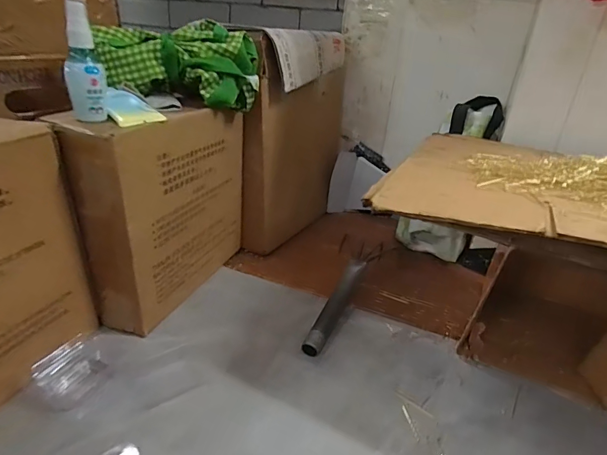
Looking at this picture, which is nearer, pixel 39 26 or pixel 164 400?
pixel 164 400

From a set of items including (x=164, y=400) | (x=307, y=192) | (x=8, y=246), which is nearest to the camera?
(x=8, y=246)

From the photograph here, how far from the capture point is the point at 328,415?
446 mm

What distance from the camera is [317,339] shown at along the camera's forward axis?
527mm

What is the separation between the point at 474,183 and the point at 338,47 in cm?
48.3

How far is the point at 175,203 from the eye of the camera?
543 mm

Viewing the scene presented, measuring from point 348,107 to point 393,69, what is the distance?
0.434 feet

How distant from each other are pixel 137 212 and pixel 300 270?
394mm

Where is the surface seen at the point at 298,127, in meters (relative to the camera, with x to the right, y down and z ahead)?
(-0.009, -0.186, 0.756)

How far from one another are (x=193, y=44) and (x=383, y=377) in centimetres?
50.8

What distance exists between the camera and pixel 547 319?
630 millimetres

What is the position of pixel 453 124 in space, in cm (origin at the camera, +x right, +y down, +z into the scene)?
(28.7, -19.6, 76.9)

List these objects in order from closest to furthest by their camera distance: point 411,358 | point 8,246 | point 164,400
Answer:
point 8,246 → point 164,400 → point 411,358

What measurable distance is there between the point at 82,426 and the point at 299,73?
0.577 metres

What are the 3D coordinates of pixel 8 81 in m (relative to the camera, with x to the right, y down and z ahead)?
(-0.420, -0.208, 0.587)

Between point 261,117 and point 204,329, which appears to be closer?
point 204,329

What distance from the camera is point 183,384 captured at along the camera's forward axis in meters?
0.469

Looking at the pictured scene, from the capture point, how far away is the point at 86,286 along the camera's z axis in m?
0.512

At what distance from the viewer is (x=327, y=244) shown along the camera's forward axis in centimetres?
88.5

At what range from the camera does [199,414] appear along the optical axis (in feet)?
1.436

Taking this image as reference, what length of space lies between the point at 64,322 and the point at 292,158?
45.8 centimetres

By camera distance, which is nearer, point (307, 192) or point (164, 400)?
point (164, 400)

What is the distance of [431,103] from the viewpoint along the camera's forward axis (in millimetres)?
864
